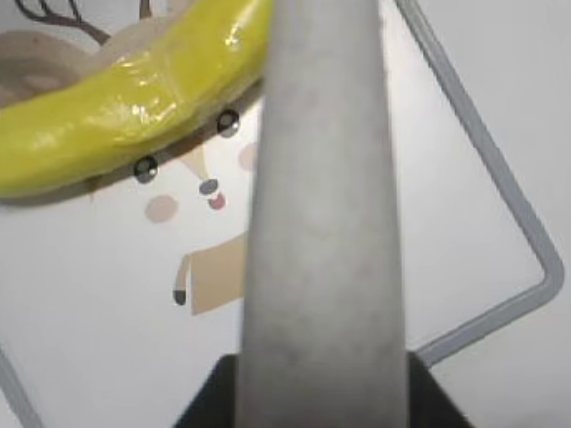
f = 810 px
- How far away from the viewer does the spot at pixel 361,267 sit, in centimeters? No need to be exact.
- 9 cm
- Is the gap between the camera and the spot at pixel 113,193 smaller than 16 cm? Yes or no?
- no
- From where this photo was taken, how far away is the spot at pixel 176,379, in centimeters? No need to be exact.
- 33 cm
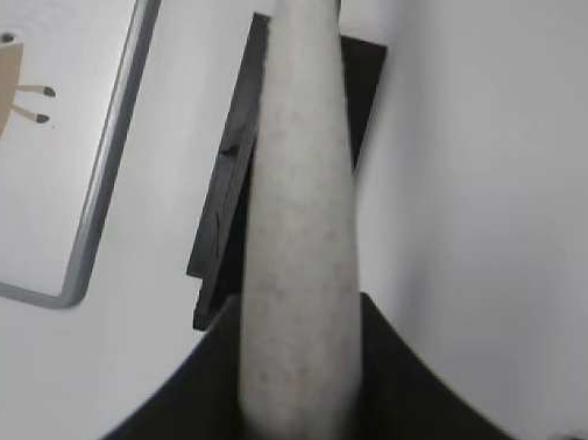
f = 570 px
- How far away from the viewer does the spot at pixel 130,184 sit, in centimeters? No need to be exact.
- 34 cm
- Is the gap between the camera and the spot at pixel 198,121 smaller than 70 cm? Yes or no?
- yes
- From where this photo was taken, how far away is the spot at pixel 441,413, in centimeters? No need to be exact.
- 7 cm
